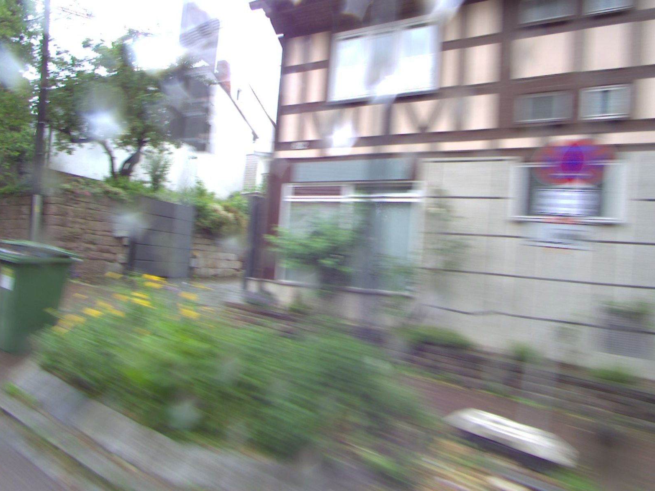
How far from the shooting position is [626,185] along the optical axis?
5357 mm

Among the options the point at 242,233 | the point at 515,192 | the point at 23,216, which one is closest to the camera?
the point at 515,192

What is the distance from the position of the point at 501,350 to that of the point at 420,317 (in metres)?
1.21

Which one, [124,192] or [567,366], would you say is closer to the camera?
[567,366]

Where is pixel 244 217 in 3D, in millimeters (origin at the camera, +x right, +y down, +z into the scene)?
(-3168, -1024, 15447)

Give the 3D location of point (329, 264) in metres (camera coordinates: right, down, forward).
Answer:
(0.03, 0.29, 6.34)

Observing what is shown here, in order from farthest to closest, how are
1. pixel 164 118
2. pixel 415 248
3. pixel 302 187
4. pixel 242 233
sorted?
pixel 242 233 → pixel 302 187 → pixel 415 248 → pixel 164 118

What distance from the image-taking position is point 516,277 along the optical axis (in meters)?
5.63

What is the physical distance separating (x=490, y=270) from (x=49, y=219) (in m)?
10.1

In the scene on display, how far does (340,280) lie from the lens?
22.8 ft

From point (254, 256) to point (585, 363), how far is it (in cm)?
691

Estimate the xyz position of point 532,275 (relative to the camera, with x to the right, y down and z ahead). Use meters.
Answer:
(2.91, 0.41, 5.76)

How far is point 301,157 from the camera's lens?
24.8 feet

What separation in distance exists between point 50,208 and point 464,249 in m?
9.74

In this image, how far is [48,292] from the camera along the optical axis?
435 cm

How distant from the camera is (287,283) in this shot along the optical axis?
748 cm

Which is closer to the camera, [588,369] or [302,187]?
[588,369]

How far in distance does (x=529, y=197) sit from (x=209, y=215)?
1040cm

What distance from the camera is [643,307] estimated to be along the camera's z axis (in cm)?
518

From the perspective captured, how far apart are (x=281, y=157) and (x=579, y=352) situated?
5700mm

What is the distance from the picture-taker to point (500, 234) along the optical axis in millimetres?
5929

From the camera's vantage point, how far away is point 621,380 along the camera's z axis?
477cm
